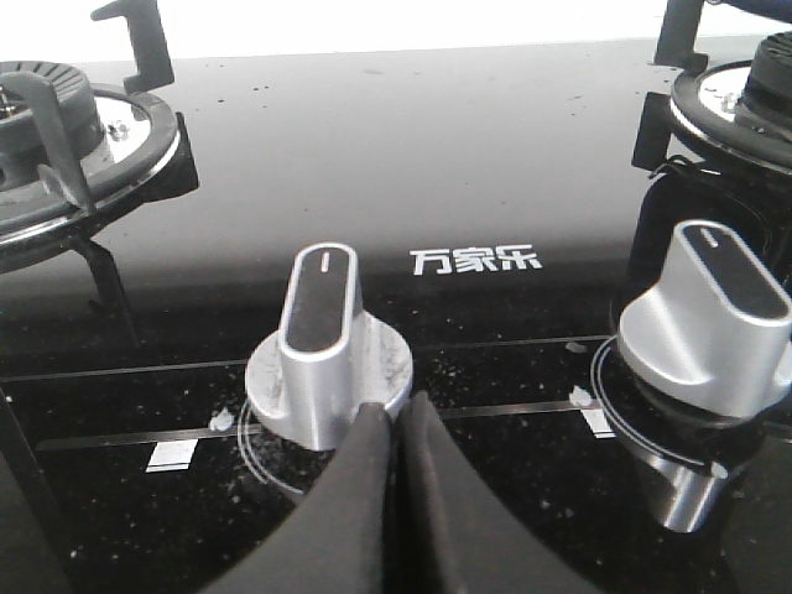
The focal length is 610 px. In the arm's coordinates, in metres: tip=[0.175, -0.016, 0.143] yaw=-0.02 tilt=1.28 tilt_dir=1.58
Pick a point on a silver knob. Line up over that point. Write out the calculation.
Silver knob: at (324, 353)
Spot straight below the gripper: (400, 544)
Error right in the image ≈ -0.014 m
Error up in the image ≈ 0.019 m
Image right, in the arm's axes = (cos(yaw), sin(yaw)) = (cos(-0.02), sin(-0.02)) = (1.000, -0.020)
Image up, in the arm's axes = (-sin(yaw), cos(yaw)) = (0.020, 1.000)
Move = error right × image right + error up × image up = -0.014 × (1.000, -0.020) + 0.019 × (0.020, 1.000) = (-0.014, 0.019) m
Target = tip + move = (0.175, -0.016) + (-0.014, 0.019) = (0.161, 0.003) m
Distance to move = √((-0.014)² + 0.019²) = 0.024 m
Lined up before the move (within 0.02 m)? 0.024 ≥ 0.02, so no
